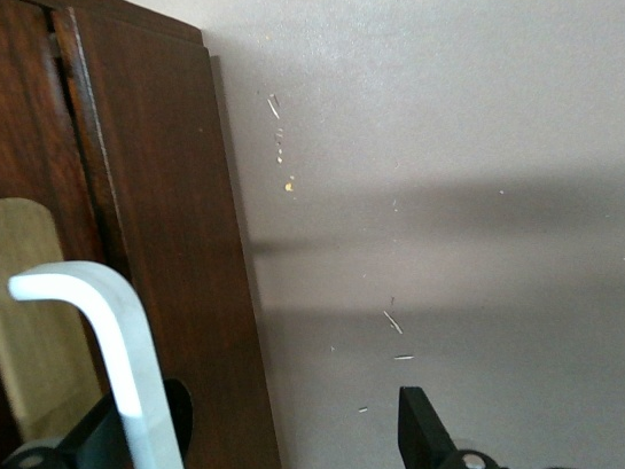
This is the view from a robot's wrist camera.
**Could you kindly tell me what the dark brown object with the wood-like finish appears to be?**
It appears to be a wooden door or panel of a piece of furniture.

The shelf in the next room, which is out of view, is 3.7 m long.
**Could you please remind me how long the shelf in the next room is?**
3.7 m long.

**Say which is nearer to the lens: the spot at x=616, y=330 or the spot at x=123, y=417. Use a full sentence.**
Checking the spot at x=616, y=330 against the spot at x=123, y=417, the one with less depth is the spot at x=123, y=417.

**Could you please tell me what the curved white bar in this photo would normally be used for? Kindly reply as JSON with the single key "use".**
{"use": "gripping as a handle to pull or push something"}

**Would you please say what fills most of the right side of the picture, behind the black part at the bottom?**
A plain grey surface.

